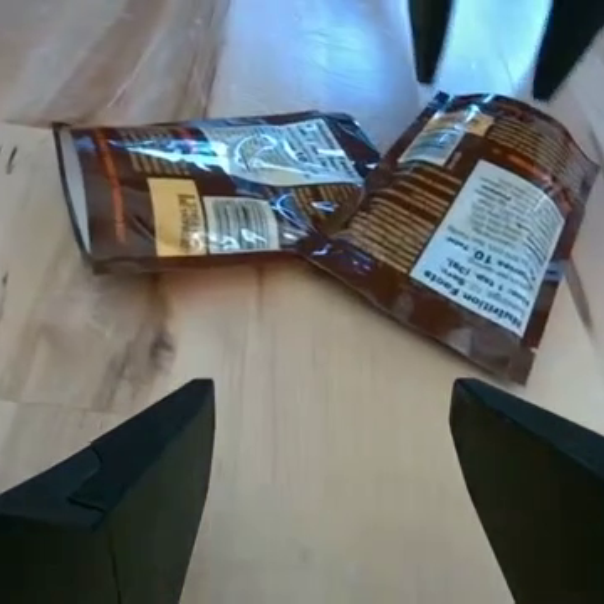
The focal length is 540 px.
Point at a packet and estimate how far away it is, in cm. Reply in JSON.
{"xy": [450, 245], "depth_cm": 18.4}
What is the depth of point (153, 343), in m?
0.158
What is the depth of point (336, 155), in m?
0.217
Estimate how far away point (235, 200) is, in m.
0.175
